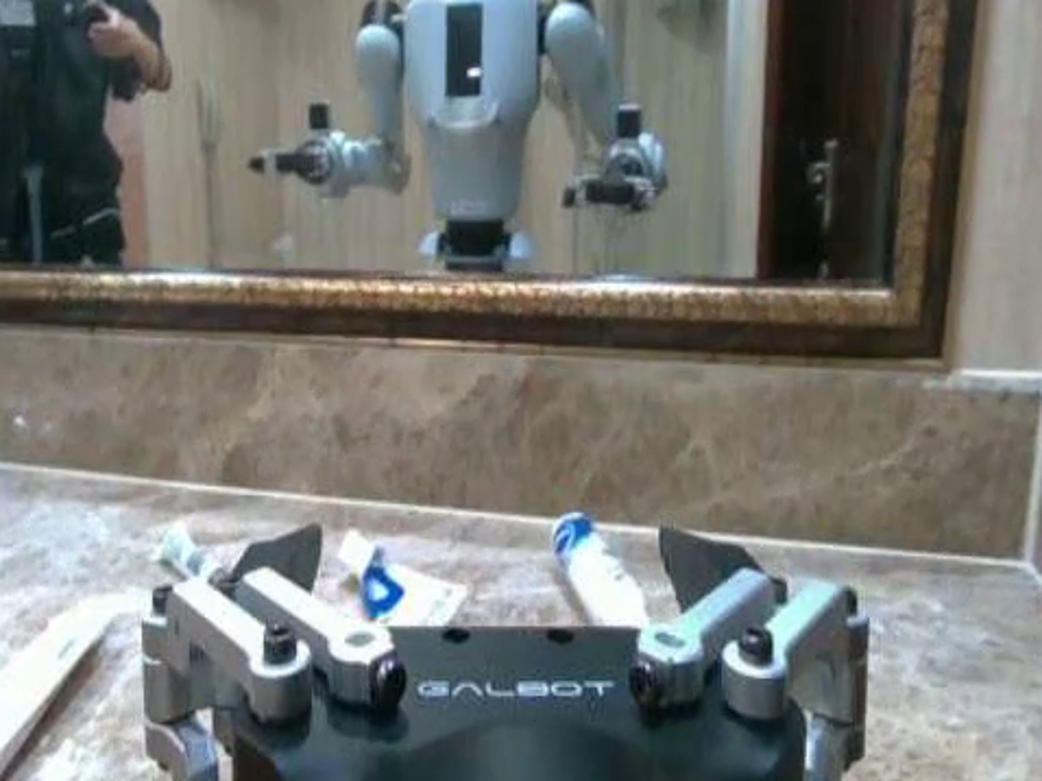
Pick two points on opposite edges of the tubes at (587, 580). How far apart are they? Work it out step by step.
Real span ≈ 4.4 cm
Edge pixels: (569, 593), (618, 560)
Apparent span = √((618 − 569)² + (593 − 560)²) = 59 px
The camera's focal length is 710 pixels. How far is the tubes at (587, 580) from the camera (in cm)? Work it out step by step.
Distance from the camera = focal length × real span / apparent span = 710 × 4.4 / 59 = 52.9 cm
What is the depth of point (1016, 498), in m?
0.567
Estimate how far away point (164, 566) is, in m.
0.639
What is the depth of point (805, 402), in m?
0.606
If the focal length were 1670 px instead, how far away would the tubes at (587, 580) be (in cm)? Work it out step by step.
Distance from the camera = focal length × real span / apparent span = 1670 × 4.4 / 59 = 124.5 cm
